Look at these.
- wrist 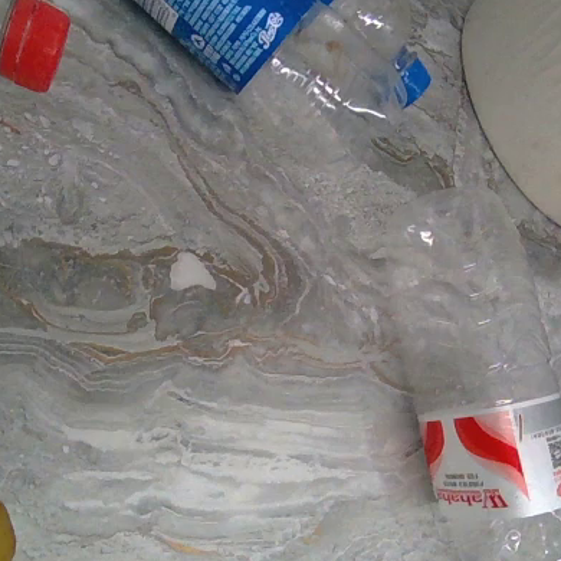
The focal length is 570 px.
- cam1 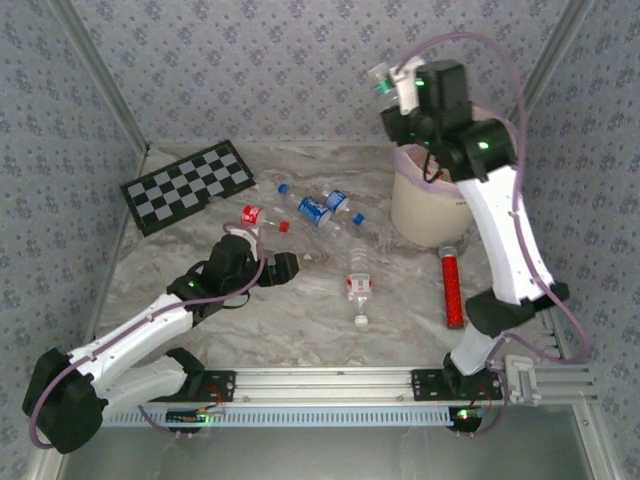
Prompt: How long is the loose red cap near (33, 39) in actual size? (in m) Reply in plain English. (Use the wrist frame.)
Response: I'd put the loose red cap near (33, 39) at 0.030 m.

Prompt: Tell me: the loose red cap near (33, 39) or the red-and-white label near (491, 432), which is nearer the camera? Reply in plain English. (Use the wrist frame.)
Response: The loose red cap is closer.

